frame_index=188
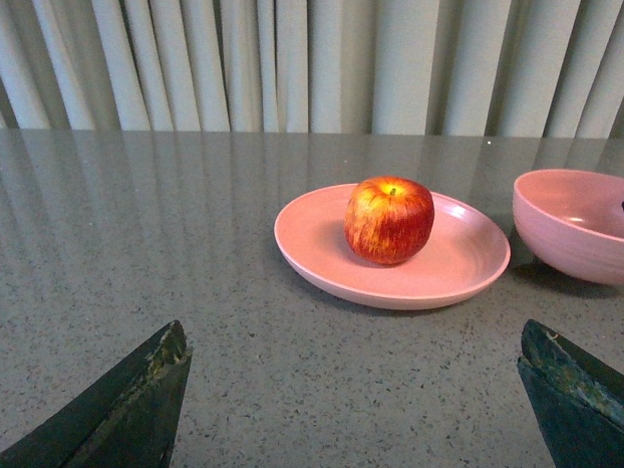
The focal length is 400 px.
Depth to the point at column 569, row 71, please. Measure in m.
I'd estimate 0.674 m.
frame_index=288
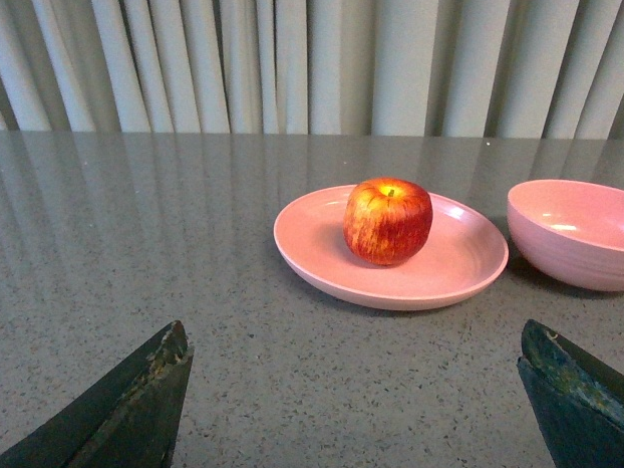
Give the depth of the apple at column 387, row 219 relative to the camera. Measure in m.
It's roughly 0.295 m from the lens.
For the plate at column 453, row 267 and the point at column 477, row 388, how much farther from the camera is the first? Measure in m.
Roughly 0.105 m farther from the camera.
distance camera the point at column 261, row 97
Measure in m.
Its depth is about 0.700 m.
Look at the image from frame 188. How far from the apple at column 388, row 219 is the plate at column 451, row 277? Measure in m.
About 0.076 m, straight-line.
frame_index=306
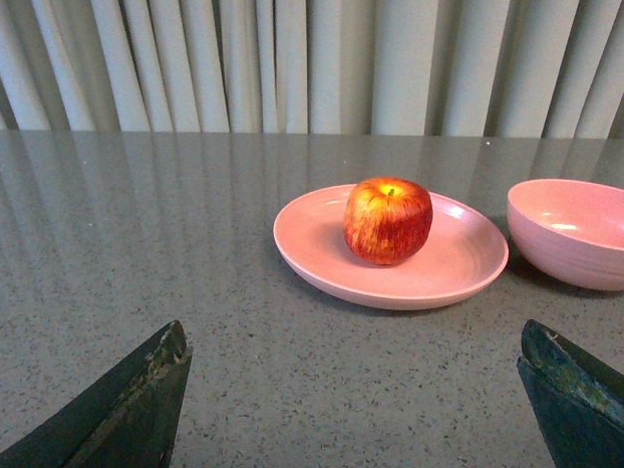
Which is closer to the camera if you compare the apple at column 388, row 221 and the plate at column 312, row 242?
Pretty sure it's the apple.
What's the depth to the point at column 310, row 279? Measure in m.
The camera is 0.285 m from the point at column 310, row 279.
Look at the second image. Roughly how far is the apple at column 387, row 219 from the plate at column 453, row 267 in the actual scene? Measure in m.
Estimated: 0.082 m.
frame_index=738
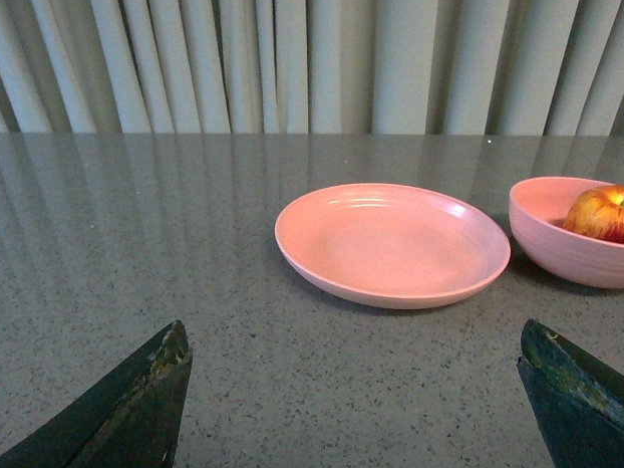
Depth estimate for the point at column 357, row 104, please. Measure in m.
0.722 m or so.
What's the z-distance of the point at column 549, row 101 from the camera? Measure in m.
Somewhere near 0.702 m.
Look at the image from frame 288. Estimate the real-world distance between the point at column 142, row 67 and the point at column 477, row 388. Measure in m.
0.675 m
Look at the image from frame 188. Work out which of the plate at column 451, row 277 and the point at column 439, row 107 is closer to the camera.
The plate at column 451, row 277 is nearer.
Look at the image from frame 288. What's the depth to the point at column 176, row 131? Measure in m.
I'd say 0.730 m.
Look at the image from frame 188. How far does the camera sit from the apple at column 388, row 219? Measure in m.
Roughly 0.294 m from the viewpoint.
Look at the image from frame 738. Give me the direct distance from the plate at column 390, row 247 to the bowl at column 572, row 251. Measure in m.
My estimate is 0.138 m.
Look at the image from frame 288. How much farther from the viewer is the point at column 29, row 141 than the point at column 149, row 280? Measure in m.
0.355 m more distance.
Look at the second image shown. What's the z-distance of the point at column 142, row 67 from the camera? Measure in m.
The point at column 142, row 67 sits about 0.658 m away.
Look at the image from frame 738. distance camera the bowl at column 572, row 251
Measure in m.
0.280 m from the camera.
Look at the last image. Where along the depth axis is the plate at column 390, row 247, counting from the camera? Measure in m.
0.359 m.
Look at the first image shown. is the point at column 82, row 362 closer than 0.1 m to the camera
No.
